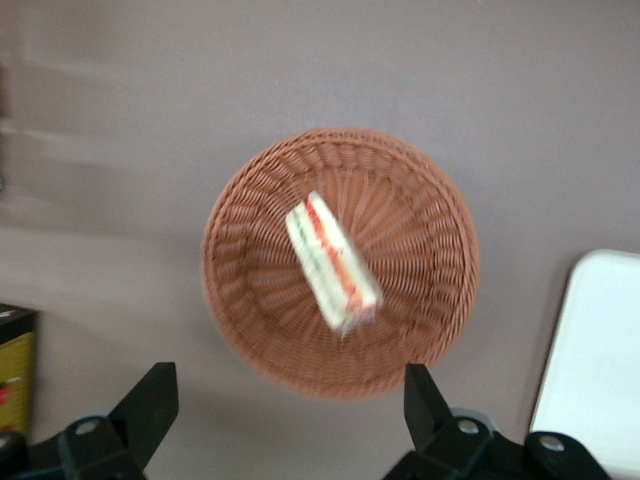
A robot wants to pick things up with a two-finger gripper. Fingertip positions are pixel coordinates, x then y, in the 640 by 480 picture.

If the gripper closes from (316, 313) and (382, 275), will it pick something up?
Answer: Yes

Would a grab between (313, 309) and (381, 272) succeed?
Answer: Yes

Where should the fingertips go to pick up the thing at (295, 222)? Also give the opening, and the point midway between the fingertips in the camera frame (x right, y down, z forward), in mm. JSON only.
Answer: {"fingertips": [[307, 296], [371, 263]], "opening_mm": 70, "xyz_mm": [16, 33, 369]}

